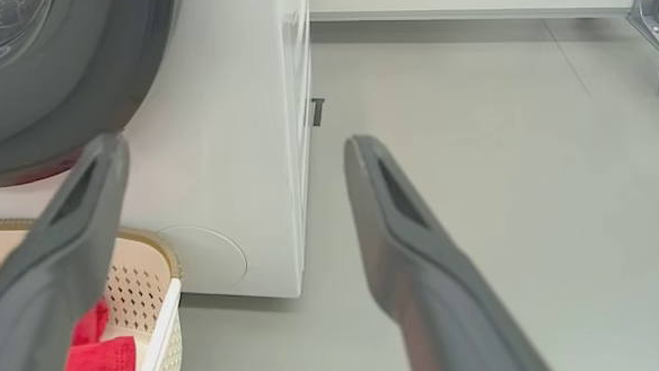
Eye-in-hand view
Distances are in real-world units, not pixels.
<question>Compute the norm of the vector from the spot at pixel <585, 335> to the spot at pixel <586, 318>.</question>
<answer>A string stretched from the spot at pixel <585, 335> to the spot at pixel <586, 318> would measure 2.2 centimeters.</answer>
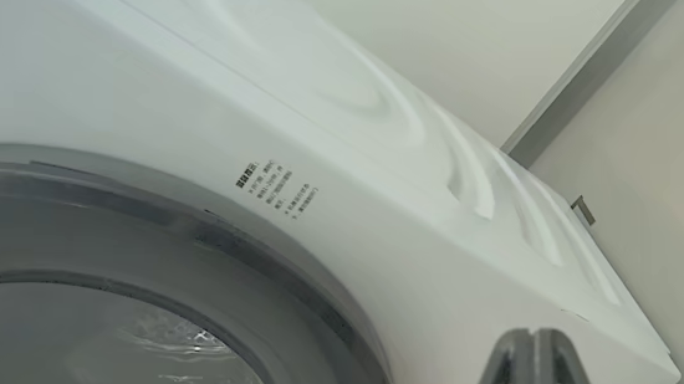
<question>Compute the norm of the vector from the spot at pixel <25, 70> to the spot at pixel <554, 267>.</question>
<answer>A string stretched from the spot at pixel <25, 70> to the spot at pixel <554, 267> would measure 38.3 centimeters.</answer>
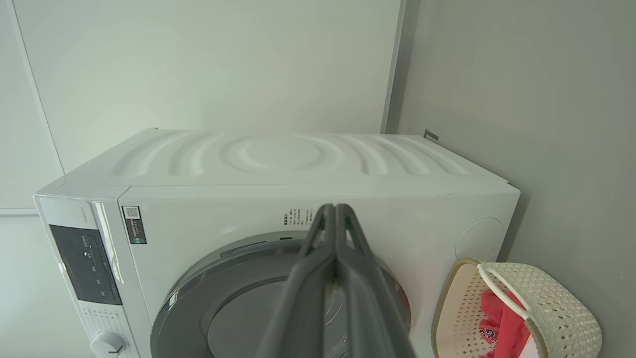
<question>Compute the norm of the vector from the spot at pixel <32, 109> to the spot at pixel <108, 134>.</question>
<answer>A string stretched from the spot at pixel <32, 109> to the spot at pixel <108, 134> would measure 18.2 centimeters.</answer>
